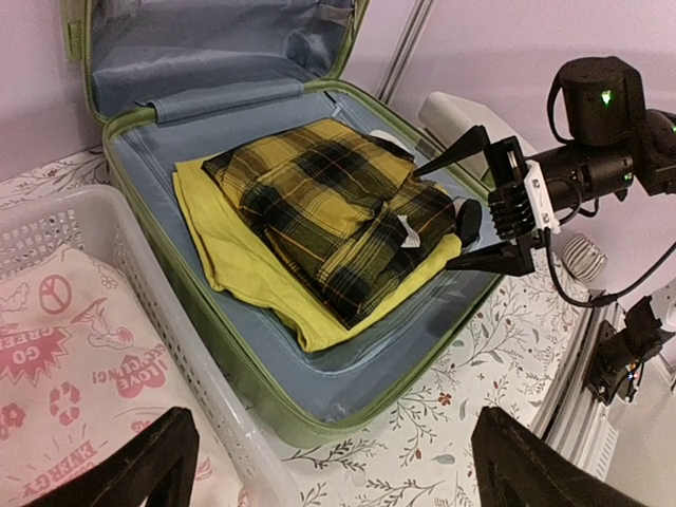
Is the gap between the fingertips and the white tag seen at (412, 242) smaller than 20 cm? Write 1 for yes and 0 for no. 0
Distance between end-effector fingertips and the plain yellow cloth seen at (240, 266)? 21.2 cm.
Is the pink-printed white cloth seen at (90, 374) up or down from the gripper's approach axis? Down.
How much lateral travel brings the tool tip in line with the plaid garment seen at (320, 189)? Left by 1.7 cm.
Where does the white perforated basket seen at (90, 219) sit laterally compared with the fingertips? Left by 24.1 cm.
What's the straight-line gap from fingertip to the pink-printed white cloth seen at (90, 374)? 19.7 cm.
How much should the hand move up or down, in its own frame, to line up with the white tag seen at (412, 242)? Down by 6.6 cm.
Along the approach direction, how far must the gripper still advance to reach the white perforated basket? 21.8 cm.
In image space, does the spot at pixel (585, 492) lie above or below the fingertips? Below.
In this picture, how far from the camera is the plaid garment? 37.2 cm.
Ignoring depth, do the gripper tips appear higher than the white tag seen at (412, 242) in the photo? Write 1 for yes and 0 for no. 0.
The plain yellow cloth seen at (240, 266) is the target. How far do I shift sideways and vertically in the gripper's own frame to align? Left by 7.8 cm, then down by 5.0 cm.
